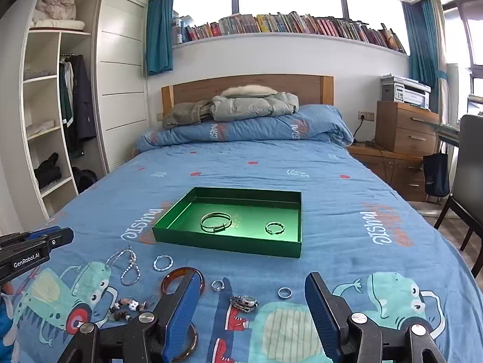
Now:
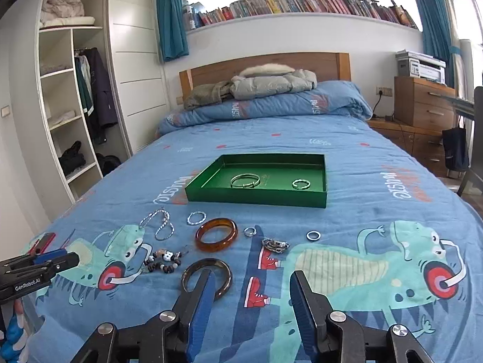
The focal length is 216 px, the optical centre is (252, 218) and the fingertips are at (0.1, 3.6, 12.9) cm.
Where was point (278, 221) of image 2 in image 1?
[248, 273]
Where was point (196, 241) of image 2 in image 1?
[162, 292]
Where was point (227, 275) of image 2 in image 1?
[193, 335]
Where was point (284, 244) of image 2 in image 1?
[253, 303]
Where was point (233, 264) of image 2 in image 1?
[199, 323]
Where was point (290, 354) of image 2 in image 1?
out of view
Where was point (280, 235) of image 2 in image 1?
[249, 291]
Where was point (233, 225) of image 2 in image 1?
[201, 276]
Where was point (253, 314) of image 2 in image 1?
out of view
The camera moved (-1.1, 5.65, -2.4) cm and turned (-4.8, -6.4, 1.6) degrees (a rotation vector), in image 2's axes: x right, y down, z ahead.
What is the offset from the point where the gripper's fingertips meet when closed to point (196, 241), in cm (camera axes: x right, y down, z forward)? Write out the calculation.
In image 1: (162, 292)
Lens distortion: too large to triangulate
Estimated depth ≈ 35.1 cm
Right of the camera ≈ -9.4 cm
Down from the camera ≈ 3.8 cm
From the fingertips = (right, down, depth) - fingertips = (-9.4, 3.8, 35.1) - (0.1, 3.6, 12.9) = (-9.5, 0.2, 22.2) cm
Between the fingers? no
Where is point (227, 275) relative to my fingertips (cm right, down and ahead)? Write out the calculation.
In image 1: (193, 335)
Lens distortion: too large to triangulate
Estimated depth ≈ 28.9 cm
Right of the camera ≈ -3.4 cm
Down from the camera ≈ 7.8 cm
From the fingertips = (right, down, depth) - fingertips = (-3.4, 7.8, 28.9) - (0.1, 3.6, 12.9) = (-3.5, 4.2, 16.0) cm
Between the fingers? no
